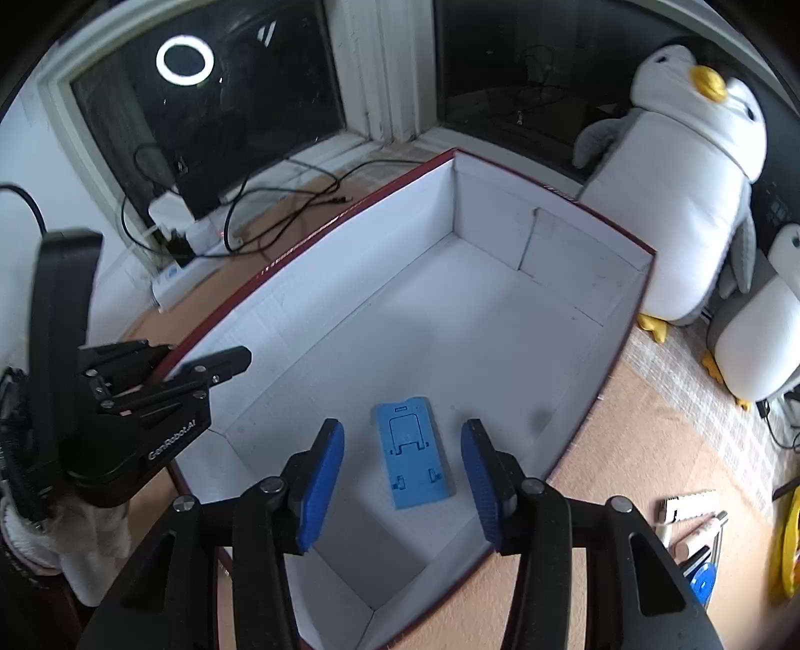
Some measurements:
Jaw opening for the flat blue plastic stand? Just about 3.6 cm.
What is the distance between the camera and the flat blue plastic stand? It's roughly 19.6 cm from the lens.
